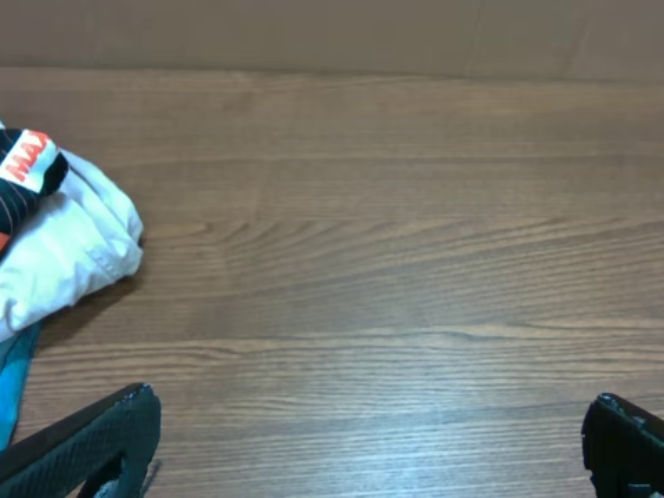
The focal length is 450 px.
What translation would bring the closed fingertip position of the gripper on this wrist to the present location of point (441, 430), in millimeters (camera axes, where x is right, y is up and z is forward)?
(76, -104, 239)

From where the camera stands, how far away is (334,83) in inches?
23.04

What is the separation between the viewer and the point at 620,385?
1.160 ft

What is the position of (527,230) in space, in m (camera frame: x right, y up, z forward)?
(0.203, 0.019, 0.449)

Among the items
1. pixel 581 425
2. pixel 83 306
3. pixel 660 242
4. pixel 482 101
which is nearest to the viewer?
pixel 581 425

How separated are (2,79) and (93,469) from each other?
2.119 feet

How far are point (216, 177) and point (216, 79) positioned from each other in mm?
173

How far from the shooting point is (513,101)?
1.890ft

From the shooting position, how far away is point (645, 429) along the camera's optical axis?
0.231ft

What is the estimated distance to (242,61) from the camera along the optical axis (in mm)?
586

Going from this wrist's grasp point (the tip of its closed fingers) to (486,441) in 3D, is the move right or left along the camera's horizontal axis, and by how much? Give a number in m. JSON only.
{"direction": "right", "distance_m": 0.108}

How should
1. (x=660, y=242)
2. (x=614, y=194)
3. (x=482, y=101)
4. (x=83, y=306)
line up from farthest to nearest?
(x=482, y=101) > (x=614, y=194) > (x=660, y=242) > (x=83, y=306)

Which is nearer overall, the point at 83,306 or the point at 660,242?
the point at 83,306

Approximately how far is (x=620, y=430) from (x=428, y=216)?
38.9 centimetres

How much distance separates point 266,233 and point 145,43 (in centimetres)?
31.1

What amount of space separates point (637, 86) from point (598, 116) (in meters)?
0.117

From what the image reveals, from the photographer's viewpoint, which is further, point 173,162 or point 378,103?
point 378,103

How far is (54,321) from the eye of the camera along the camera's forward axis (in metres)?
0.384

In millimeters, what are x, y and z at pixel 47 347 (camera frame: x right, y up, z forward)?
(-221, -77, 371)

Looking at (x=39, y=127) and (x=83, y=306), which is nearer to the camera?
(x=83, y=306)

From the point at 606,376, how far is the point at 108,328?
1.362 feet

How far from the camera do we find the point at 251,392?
1.152 feet

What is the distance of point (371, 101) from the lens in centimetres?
56.4

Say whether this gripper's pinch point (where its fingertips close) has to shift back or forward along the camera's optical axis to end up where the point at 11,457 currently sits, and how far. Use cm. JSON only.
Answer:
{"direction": "back", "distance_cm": 2.8}

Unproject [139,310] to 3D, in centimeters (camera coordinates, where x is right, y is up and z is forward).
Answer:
(-16.0, -5.2, 39.1)

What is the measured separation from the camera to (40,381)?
356 millimetres

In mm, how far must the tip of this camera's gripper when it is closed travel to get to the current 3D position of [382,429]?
263
